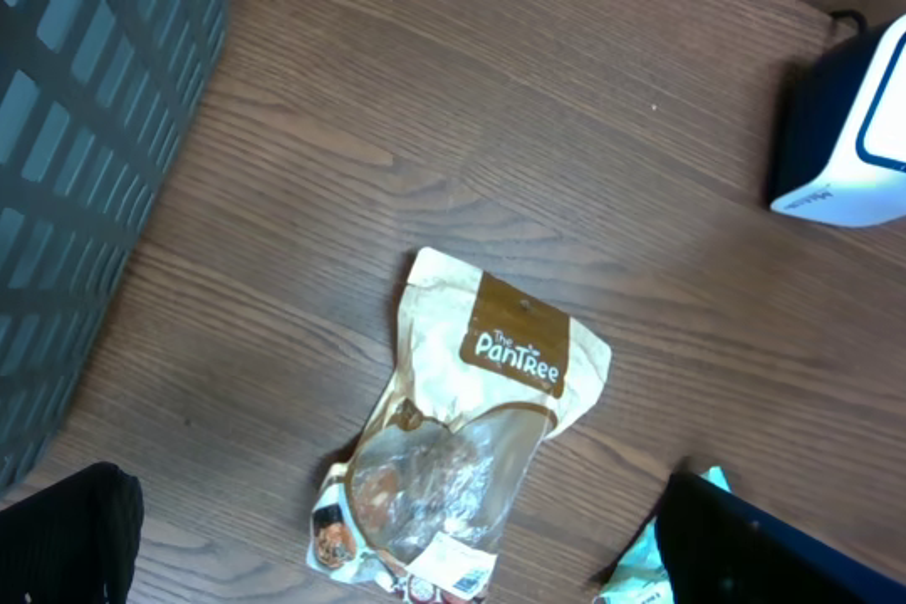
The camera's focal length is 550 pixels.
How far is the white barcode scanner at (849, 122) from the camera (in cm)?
38.3
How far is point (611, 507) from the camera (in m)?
0.389
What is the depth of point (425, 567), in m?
0.331
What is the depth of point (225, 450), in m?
0.358
